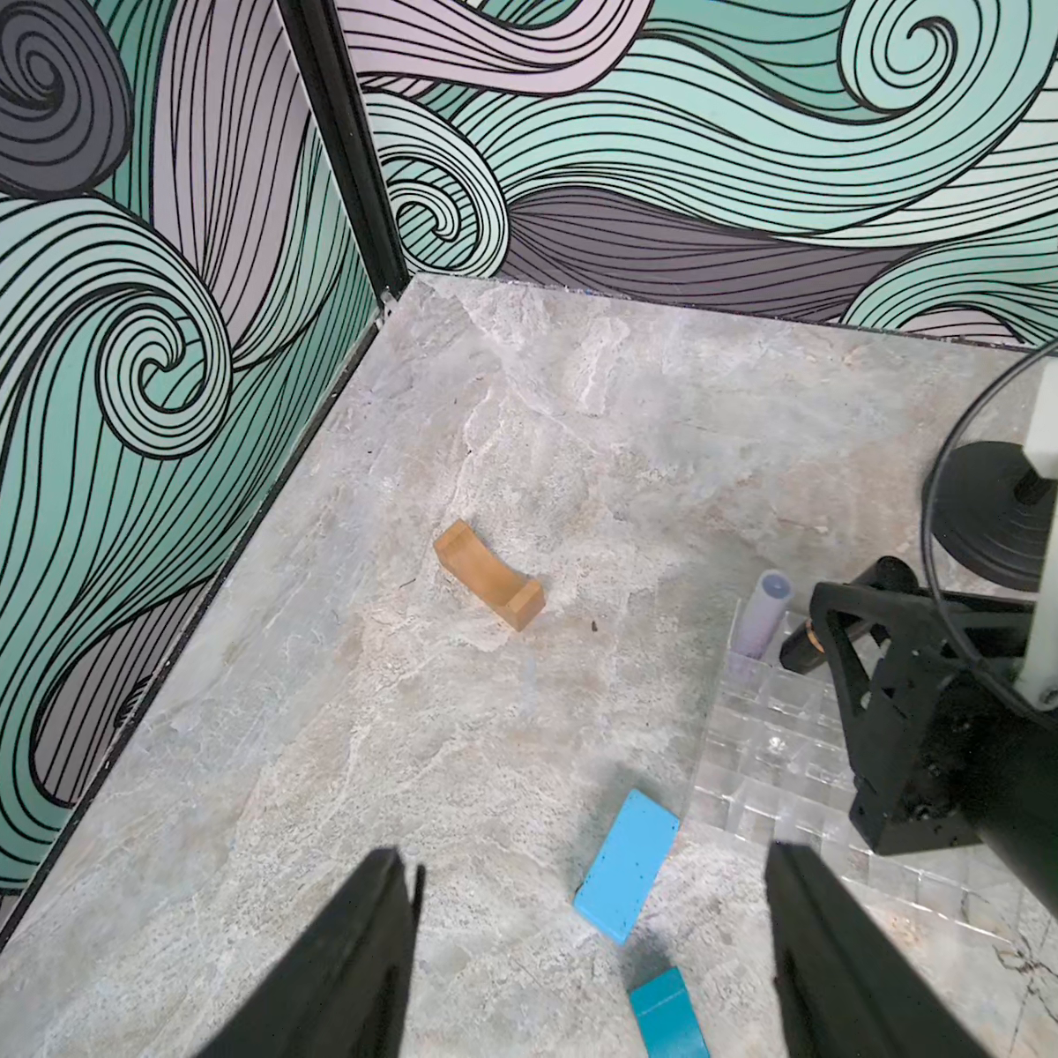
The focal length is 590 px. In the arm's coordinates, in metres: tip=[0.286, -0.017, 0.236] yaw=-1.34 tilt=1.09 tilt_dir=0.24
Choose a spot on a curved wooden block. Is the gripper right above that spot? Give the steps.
Curved wooden block: pixel (488, 574)
Where the gripper would land: (600, 956)
Error right in the image ≈ -0.070 m
Error up in the image ≈ 0.191 m
Image right, in the arm's axes = (cos(yaw), sin(yaw)) = (cos(-1.34), sin(-1.34)) = (0.229, -0.973)
Image up, in the arm's axes = (-sin(yaw), cos(yaw)) = (0.973, 0.229)
Move = error right × image right + error up × image up = -0.070 × (0.229, -0.973) + 0.191 × (0.973, 0.229) = (0.170, 0.112) m
Target = tip + move = (0.286, -0.017) + (0.170, 0.112) = (0.456, 0.095) m
Length of the move = √(0.170² + 0.112²) = 0.204 m
Lined up (within 0.02 m)? 0.204 ≥ 0.02, so no
